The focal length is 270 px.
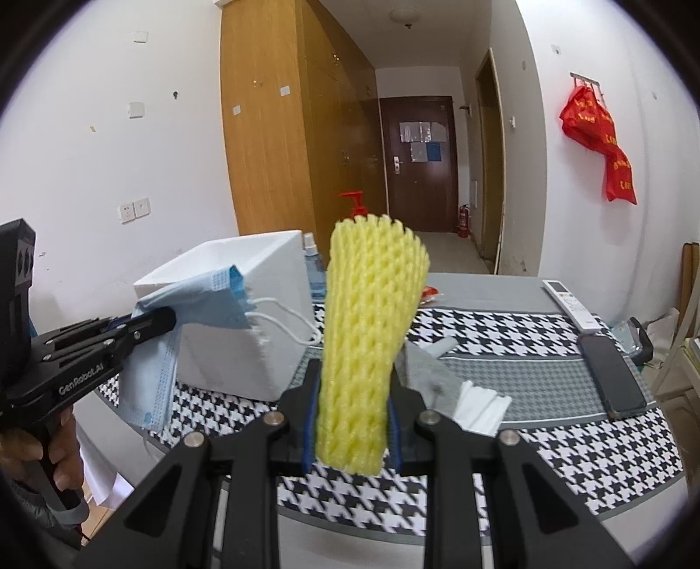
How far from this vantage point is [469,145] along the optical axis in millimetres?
2930

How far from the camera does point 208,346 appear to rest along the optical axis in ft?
0.870

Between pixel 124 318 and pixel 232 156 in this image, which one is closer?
pixel 124 318

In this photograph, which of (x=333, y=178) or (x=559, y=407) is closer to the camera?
(x=559, y=407)

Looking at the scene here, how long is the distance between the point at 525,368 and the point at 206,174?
5.662 feet

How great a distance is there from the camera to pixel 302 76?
1137 millimetres

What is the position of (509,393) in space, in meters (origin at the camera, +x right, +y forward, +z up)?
(0.187, 0.261, -0.112)

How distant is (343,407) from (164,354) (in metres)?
0.149

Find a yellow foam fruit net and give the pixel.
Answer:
[368,345]

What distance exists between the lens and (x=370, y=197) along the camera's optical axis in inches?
111.35

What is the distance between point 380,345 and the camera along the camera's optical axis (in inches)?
4.13

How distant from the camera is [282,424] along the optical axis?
0.235ft

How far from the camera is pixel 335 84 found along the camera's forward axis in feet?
5.233

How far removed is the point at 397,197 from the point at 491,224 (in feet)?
5.300

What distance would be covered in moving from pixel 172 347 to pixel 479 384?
318 mm

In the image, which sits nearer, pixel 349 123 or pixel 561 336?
pixel 561 336

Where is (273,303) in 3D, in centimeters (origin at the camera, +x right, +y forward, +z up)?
(-8.3, 28.1, -0.5)

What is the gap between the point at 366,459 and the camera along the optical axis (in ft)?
0.279
